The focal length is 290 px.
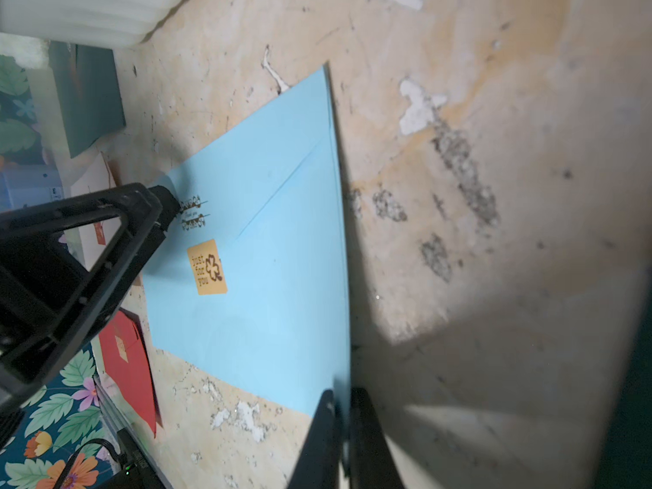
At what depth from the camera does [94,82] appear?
0.235 m

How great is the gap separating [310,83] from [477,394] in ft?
0.301

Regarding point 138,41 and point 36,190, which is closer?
point 138,41

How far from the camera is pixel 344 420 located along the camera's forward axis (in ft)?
0.291

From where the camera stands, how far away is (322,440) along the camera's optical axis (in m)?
0.076

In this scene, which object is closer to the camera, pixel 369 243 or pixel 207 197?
pixel 369 243

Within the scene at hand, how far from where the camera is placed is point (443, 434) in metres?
0.079

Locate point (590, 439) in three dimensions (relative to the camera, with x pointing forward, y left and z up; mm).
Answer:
(57, -53, -36)

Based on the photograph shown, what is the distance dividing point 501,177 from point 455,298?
2.8cm

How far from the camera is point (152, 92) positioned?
0.545ft

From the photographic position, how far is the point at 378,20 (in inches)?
2.80

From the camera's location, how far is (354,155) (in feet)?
0.271

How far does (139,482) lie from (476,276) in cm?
45.1

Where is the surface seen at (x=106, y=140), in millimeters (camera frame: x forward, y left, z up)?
(244, 181, 81)

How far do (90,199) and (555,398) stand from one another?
0.521 ft

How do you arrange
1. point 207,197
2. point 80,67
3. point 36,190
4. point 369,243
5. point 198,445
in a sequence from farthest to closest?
1. point 36,190
2. point 80,67
3. point 198,445
4. point 207,197
5. point 369,243

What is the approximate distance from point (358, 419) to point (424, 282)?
0.037 m

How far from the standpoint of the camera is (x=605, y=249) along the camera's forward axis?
0.166ft

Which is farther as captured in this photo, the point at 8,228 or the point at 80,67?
the point at 80,67

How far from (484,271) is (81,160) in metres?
0.409

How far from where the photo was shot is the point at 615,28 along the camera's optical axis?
0.045 meters

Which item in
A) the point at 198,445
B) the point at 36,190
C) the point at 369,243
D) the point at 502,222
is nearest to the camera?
the point at 502,222

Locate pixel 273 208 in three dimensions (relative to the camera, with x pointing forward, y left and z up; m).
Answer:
(0.108, 0.019, 0.013)
